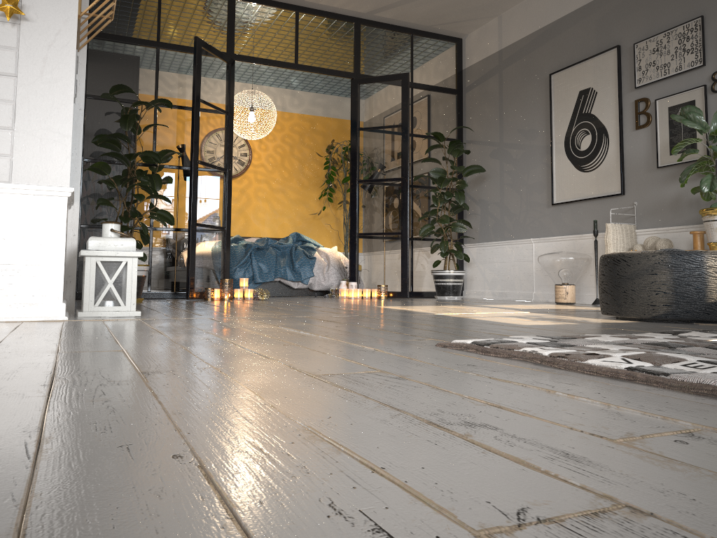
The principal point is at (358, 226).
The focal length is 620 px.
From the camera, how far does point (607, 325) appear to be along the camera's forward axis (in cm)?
273

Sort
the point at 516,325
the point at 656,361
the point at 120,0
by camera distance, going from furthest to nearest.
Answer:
the point at 120,0 → the point at 516,325 → the point at 656,361

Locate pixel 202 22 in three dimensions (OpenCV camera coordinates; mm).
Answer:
(-1504, -1966, 5955)

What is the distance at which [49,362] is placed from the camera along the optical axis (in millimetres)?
1394

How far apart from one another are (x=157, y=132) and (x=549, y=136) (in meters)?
3.64

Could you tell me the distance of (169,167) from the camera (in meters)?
5.72

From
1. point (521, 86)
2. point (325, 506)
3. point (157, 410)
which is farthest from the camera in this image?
point (521, 86)

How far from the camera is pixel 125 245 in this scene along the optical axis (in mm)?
3101

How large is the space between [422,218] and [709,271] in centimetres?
374

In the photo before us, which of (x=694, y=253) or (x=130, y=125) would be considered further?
(x=130, y=125)

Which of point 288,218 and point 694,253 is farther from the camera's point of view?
point 288,218

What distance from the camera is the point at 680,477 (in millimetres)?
612

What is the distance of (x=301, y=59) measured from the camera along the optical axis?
6.36 m

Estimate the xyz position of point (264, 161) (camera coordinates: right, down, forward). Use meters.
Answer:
(-1.35, -0.93, 8.87)

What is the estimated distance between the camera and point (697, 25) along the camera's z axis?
14.5ft

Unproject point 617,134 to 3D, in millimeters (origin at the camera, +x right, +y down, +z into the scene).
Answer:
(2111, -747, 5041)

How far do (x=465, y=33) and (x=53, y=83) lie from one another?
206 inches

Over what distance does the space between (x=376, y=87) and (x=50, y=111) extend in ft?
13.6

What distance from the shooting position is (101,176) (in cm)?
548

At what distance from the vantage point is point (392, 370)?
4.35ft

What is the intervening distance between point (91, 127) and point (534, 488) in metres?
5.62

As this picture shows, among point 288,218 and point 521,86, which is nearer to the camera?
point 521,86

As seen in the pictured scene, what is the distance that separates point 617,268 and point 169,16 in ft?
15.3
